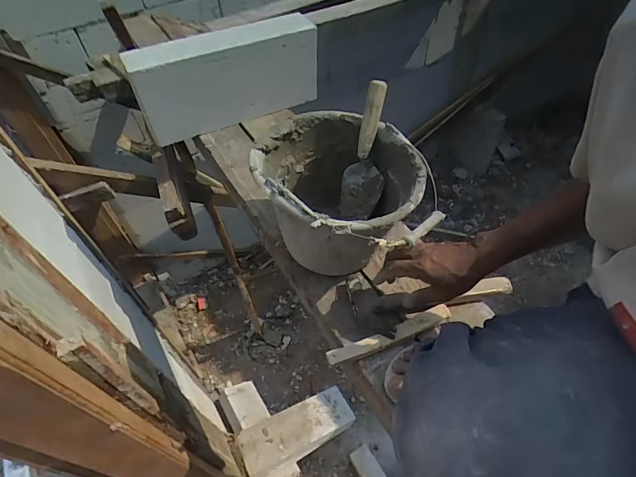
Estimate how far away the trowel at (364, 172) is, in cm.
71.4
